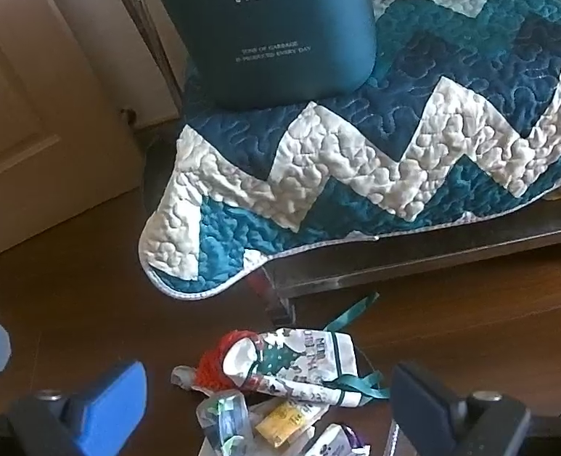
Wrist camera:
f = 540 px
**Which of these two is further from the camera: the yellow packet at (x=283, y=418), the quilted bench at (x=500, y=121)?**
the yellow packet

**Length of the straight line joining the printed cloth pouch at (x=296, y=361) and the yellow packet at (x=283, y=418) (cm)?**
8.5 cm

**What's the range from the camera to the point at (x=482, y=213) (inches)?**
25.6 in

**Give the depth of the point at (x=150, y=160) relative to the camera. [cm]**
112.0 cm

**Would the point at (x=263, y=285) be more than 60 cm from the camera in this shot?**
yes

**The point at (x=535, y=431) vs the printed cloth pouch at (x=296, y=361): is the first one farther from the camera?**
no

